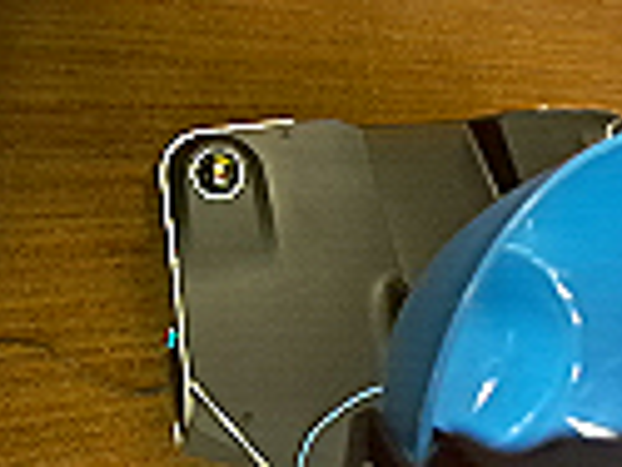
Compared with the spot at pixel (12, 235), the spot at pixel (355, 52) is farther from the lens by 0.145 meters.
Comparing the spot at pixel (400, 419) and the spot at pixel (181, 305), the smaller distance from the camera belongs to the spot at pixel (400, 419).
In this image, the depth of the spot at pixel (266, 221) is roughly 0.470 meters.
